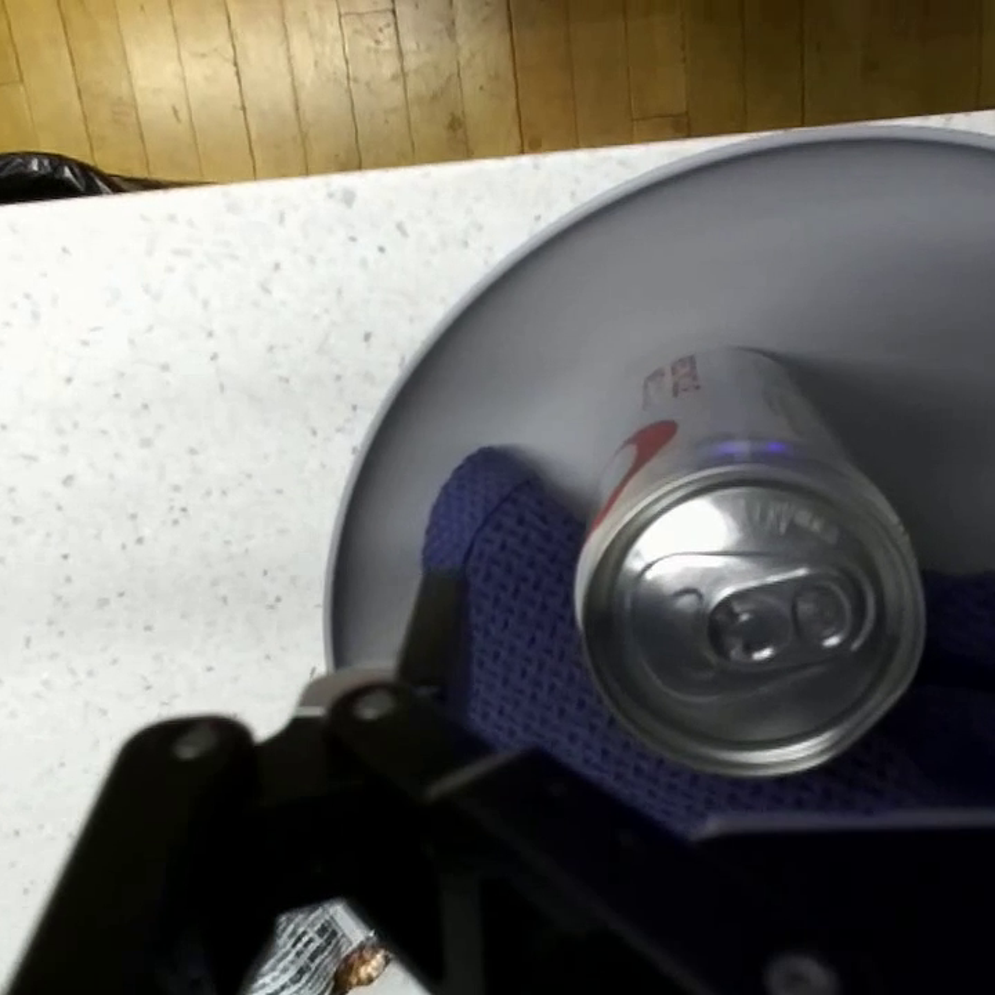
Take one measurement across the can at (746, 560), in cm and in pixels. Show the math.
True span ≈ 5.4 cm
Endpoints: (592, 677), (862, 474)
Span in the image = sqrt((862 - 592)^2 + (677 - 474)^2) = 338 px
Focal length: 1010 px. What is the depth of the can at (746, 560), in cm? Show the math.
Distance from the camera = focal length * true span / span in the image = 1010 * 5.4 / 338 = 16.1 cm
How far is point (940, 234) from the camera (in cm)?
23.5
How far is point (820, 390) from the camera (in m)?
0.25
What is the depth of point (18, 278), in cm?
26.1
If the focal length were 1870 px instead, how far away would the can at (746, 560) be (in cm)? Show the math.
Distance from the camera = focal length * true span / span in the image = 1870 * 5.4 / 338 = 29.9 cm
